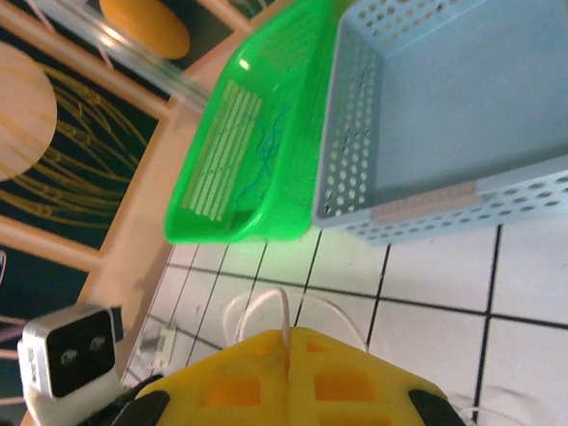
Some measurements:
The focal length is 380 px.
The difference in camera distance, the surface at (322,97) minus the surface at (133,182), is -335 millimetres.
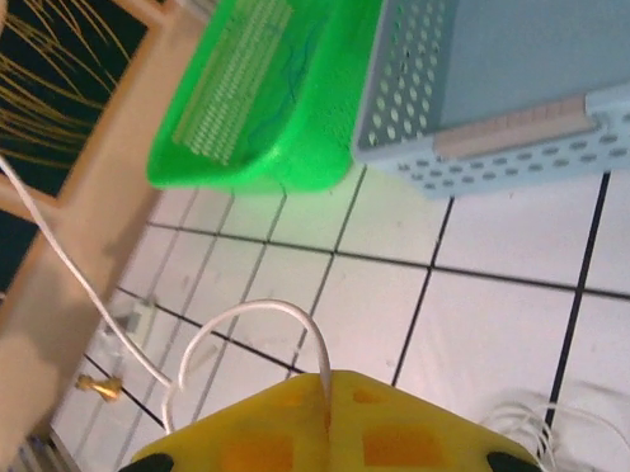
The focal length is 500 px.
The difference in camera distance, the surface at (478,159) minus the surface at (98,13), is -439 millimetres.
